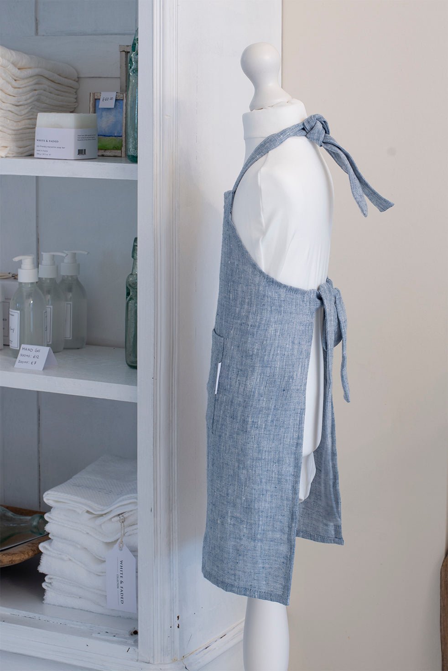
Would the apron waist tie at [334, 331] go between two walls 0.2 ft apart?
yes

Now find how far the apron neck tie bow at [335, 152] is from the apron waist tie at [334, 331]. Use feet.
1

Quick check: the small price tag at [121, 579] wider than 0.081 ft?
yes

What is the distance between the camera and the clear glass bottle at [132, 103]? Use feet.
6

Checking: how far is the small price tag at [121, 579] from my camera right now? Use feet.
6

